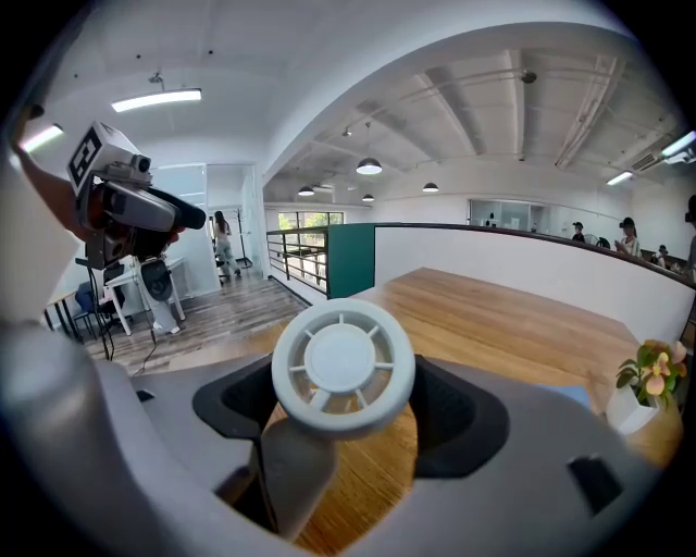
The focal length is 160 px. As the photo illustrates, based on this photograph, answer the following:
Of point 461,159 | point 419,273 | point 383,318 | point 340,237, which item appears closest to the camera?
point 383,318

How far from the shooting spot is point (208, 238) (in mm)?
2390

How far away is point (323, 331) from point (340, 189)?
20.492 ft

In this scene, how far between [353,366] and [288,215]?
602.1 centimetres

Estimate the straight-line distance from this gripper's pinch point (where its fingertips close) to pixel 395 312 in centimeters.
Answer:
33.4

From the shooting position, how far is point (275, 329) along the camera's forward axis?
343 millimetres

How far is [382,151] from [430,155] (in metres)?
1.646

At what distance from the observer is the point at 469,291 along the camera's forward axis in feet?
1.697

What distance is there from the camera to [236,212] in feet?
14.093

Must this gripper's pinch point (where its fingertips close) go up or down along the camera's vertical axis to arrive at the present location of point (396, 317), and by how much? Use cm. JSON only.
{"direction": "down", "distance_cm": 5.1}

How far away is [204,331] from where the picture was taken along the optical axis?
1.469 m

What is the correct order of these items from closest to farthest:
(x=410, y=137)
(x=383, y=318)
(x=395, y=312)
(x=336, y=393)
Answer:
(x=336, y=393) → (x=383, y=318) → (x=395, y=312) → (x=410, y=137)

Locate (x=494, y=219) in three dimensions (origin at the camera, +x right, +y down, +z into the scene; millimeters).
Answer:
(4911, -1905, 4342)

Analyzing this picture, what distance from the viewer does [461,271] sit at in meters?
0.683

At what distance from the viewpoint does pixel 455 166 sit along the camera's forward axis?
4.514 meters

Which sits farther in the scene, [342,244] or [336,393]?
[342,244]

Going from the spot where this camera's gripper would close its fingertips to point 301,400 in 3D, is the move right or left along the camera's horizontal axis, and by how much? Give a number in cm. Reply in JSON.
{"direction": "left", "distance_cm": 1.8}

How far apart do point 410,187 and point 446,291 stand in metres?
6.660

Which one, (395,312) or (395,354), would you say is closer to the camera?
(395,354)

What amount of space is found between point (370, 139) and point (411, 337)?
16.817 ft

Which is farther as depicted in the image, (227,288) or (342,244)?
(227,288)

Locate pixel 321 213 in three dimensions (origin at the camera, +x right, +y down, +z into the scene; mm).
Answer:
(-1009, -2196, 5600)

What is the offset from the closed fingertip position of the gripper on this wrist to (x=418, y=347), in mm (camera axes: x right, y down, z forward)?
(138, 86, 180)

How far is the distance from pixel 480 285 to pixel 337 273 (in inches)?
45.85

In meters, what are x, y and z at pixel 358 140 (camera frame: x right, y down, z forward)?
(0.238, -3.690, 3.759)

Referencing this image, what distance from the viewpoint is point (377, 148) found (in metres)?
4.155

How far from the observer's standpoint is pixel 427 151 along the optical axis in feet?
13.825
